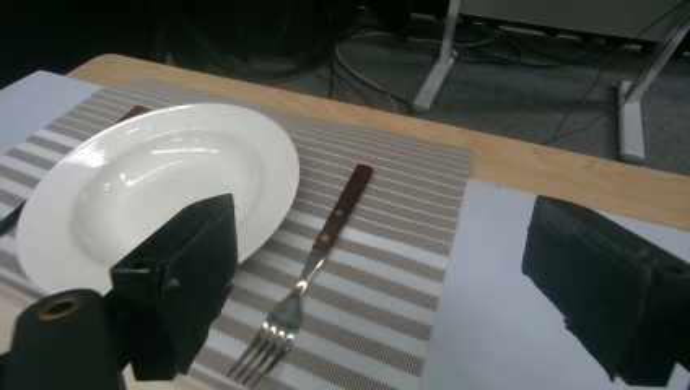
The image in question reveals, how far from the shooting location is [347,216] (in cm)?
29.3

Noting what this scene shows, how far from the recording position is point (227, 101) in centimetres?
43.8

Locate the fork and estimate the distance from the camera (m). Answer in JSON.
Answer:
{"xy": [313, 272], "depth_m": 0.266}

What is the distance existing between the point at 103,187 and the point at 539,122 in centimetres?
145.3

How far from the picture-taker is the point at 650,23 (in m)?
1.225

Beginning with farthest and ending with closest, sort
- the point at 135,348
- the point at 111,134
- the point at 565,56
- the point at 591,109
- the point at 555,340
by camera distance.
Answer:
1. the point at 565,56
2. the point at 591,109
3. the point at 111,134
4. the point at 555,340
5. the point at 135,348

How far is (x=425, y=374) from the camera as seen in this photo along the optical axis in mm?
218

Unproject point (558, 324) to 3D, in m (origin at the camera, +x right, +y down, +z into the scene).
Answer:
(0.144, 0.087, 0.236)

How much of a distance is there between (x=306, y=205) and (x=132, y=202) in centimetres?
15.3

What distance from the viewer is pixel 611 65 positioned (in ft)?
5.241

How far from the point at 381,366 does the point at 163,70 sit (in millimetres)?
494

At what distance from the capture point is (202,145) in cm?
33.9

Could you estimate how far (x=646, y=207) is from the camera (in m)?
0.320

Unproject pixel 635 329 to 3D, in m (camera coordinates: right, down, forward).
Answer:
(0.053, 0.024, 0.063)

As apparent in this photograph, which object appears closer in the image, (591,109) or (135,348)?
(135,348)

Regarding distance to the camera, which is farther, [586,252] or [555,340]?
[555,340]

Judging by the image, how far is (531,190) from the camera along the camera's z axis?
0.338 m

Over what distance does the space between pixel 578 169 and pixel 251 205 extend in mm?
323
